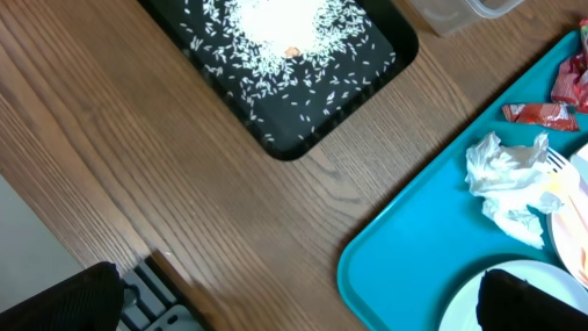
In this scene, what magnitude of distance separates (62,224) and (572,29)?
0.588 m

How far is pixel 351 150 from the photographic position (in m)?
0.399

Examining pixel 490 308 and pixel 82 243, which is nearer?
pixel 490 308

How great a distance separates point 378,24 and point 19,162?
39.3cm

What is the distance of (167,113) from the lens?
1.268ft

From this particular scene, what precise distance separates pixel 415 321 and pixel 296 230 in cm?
16.2

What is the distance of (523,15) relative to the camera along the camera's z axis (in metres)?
0.404

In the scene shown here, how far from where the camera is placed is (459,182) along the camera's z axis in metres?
0.404

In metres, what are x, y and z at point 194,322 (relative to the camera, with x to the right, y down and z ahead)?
(-0.096, 0.152, 0.373)

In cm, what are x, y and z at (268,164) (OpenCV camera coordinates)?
(-2.6, -0.1, 39.5)

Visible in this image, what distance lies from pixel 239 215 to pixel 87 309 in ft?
1.027

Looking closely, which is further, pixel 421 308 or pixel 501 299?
pixel 421 308

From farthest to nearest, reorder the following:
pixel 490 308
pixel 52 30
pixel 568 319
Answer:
pixel 52 30 > pixel 490 308 > pixel 568 319

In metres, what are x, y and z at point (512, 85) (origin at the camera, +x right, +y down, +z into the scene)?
(0.241, -0.089, 0.406)

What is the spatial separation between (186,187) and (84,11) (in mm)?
207

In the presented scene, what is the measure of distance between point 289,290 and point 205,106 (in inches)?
8.31

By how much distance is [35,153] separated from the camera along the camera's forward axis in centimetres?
38.1

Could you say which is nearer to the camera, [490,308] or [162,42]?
[490,308]

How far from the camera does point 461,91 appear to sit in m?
0.403

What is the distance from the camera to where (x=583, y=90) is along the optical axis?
38.6 centimetres

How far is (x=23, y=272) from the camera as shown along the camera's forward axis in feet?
3.802

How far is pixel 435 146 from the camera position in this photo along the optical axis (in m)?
0.404

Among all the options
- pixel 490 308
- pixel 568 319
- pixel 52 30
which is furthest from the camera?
pixel 52 30
